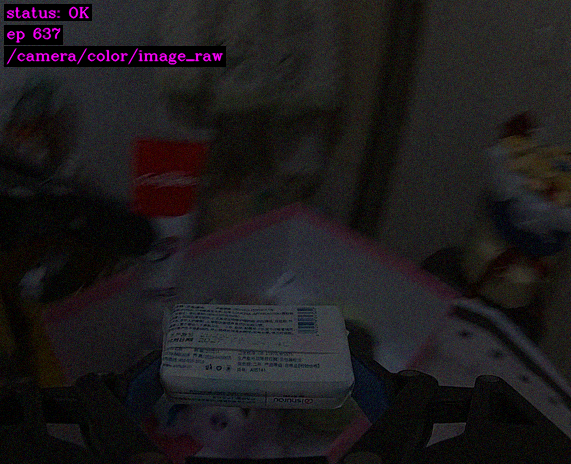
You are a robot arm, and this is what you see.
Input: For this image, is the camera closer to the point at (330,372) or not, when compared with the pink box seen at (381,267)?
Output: Yes.
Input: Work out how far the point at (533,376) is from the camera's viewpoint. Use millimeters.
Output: 371
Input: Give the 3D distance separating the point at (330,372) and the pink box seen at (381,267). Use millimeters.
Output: 241
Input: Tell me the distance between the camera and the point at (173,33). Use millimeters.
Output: 774
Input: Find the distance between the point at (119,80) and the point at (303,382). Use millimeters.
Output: 1486
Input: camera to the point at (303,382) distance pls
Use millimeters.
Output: 121
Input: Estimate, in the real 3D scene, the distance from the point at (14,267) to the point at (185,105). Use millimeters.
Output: 742
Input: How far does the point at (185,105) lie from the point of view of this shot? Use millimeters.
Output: 913
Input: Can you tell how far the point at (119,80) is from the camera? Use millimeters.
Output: 1267
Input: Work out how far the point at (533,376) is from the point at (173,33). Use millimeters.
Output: 986
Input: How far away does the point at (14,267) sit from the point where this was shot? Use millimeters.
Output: 925
